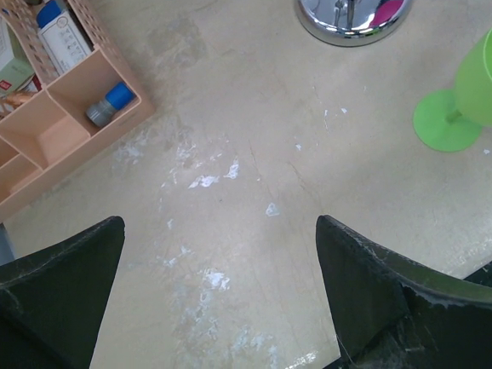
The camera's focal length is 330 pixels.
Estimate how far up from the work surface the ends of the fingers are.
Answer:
Approx. 26.9 centimeters
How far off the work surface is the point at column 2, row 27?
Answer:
Approx. 5.7 centimeters
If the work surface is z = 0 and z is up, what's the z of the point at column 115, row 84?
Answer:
Approx. 2.9 centimeters
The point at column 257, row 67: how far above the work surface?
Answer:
Approx. 0.0 centimeters
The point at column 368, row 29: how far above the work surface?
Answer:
Approx. 1.6 centimeters
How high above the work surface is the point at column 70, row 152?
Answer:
Approx. 4.2 centimeters
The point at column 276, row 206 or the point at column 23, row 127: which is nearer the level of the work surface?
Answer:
The point at column 276, row 206
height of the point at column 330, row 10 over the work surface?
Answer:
Approx. 1.8 centimeters
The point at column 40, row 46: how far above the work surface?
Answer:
Approx. 4.7 centimeters
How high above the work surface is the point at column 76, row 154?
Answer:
Approx. 3.1 centimeters
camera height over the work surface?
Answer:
Approx. 41.5 centimeters
